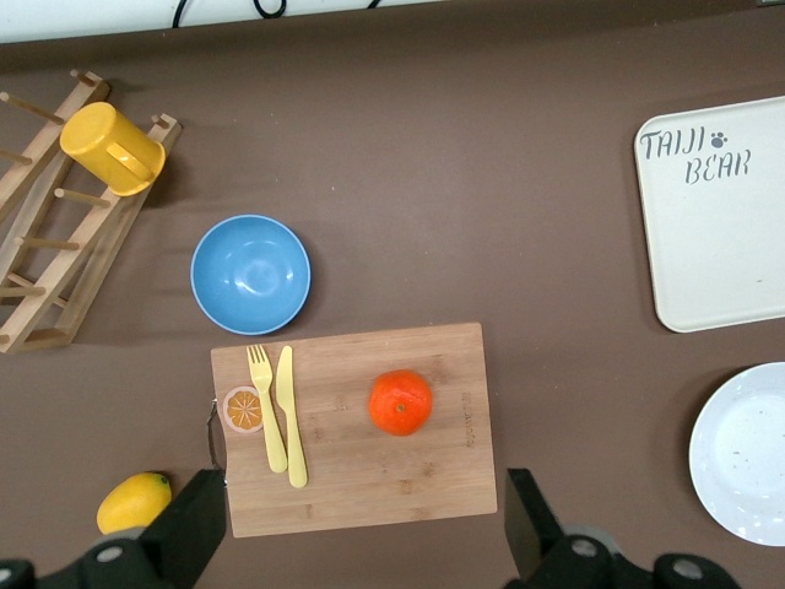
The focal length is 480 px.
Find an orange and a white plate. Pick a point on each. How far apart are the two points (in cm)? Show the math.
Orange: pixel (401, 403), depth ≈ 52.0 cm
White plate: pixel (747, 453), depth ≈ 59.2 cm
Difference in the image plane ≈ 44.3 cm
Depth difference = 59.2 - 52.0 = 7.2 cm
Total distance = √(difference in the image plane² + depth difference²) = √(44.3² + 7.2²) = 44.9 cm
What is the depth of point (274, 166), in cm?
58.3
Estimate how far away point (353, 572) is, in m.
0.601
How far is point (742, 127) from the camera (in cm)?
57.9
